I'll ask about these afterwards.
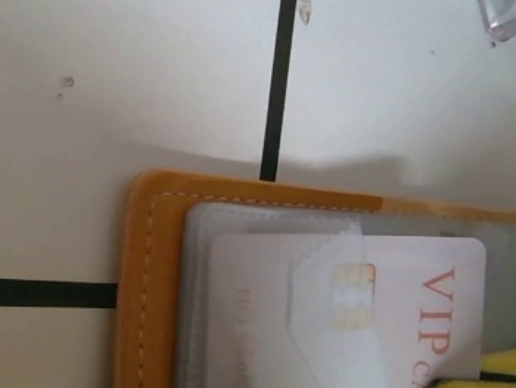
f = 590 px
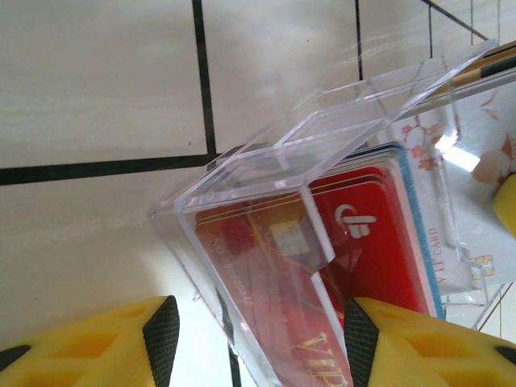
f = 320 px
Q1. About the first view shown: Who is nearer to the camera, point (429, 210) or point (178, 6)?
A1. Point (178, 6).

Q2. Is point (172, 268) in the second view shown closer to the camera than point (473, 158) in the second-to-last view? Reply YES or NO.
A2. YES.

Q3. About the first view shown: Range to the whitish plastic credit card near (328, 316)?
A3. 10.1 cm.

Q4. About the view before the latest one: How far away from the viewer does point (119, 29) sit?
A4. 9.0 cm.

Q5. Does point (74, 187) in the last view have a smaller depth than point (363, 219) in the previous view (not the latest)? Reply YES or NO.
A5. YES.

